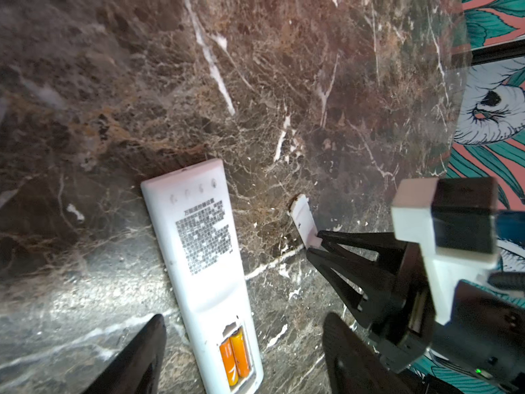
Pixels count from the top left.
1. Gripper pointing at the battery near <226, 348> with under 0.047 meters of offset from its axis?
No
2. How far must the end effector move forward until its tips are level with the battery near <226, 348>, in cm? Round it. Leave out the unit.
4
